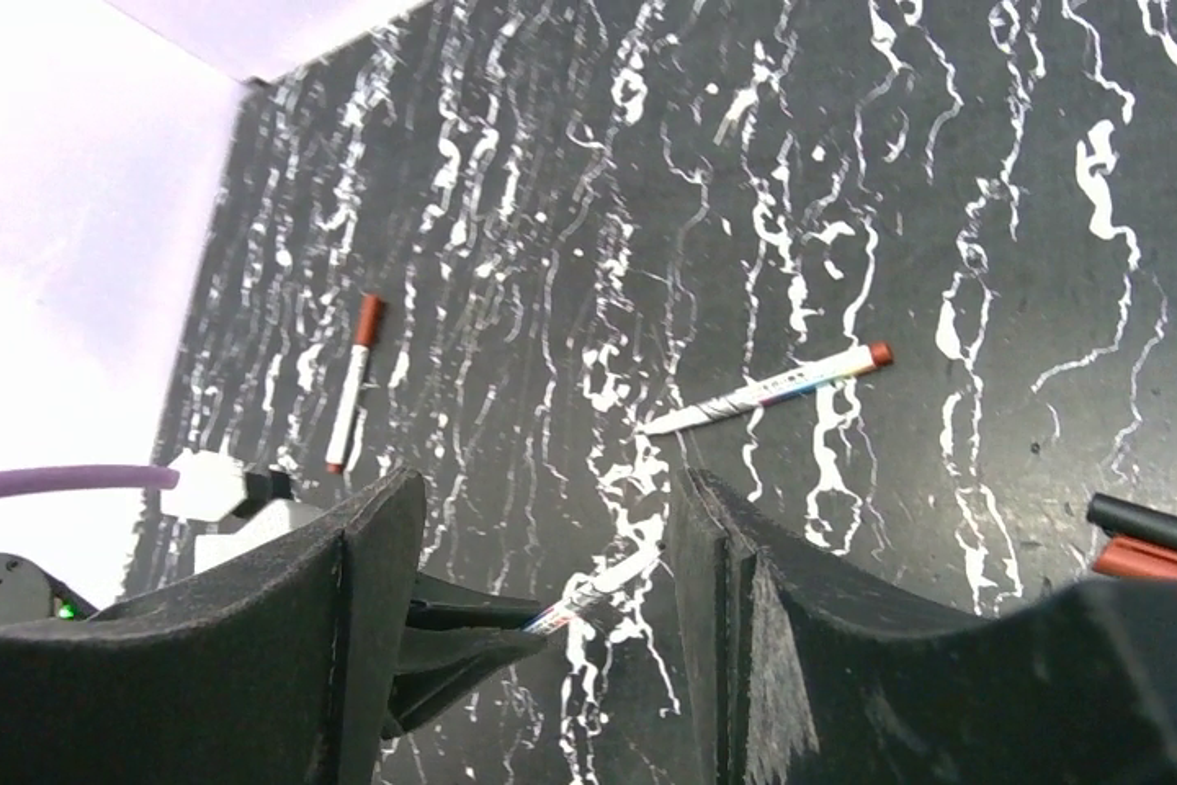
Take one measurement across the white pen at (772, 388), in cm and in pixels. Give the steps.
Real size ≈ 13.0 cm
Opposite edges: (643, 433), (889, 349)
Size in pixels = √((889 − 643)² + (433 − 349)²) = 260 px
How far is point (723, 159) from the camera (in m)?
0.405
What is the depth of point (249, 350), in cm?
67.1
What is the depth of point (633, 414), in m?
0.397
